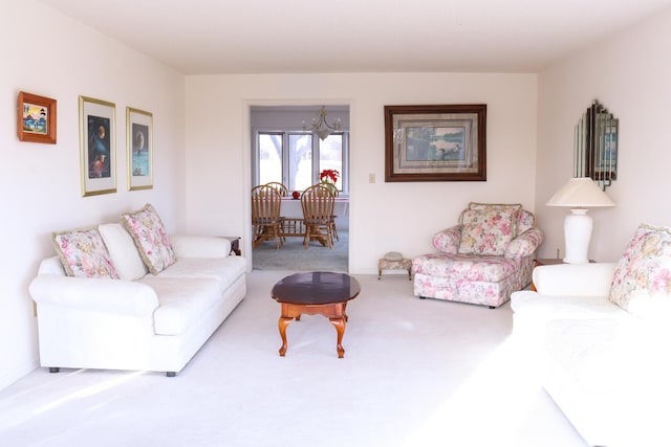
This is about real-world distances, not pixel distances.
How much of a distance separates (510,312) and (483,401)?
1.94 meters

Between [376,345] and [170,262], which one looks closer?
[376,345]

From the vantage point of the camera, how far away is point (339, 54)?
5.17 metres

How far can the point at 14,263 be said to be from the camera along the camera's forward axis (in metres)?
3.26

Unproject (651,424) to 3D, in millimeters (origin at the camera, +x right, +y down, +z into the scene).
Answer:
(1264, 805, 2252)

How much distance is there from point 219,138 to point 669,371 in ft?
16.7

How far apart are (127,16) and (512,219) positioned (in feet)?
12.7

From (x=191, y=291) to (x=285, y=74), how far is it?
10.8ft

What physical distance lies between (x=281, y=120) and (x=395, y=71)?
4.43 metres

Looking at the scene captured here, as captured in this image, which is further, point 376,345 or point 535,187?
point 535,187

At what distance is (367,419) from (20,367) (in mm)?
2066

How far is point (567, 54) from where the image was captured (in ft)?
16.9

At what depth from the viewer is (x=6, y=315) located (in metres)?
3.21

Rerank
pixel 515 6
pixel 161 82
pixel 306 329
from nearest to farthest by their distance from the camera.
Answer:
1. pixel 515 6
2. pixel 306 329
3. pixel 161 82

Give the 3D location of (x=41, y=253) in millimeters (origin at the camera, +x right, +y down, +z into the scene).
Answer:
(-1837, 190, 3518)

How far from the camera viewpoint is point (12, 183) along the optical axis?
3227 mm

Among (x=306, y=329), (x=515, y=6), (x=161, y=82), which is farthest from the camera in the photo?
(x=161, y=82)

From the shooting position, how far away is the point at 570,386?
261 centimetres

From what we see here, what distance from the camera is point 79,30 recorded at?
4.00 m

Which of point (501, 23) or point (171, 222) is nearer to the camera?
point (501, 23)

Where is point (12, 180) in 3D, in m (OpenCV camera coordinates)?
(-1.85, -0.25, 3.23)

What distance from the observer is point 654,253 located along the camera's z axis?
3172mm

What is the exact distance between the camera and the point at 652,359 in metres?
2.50
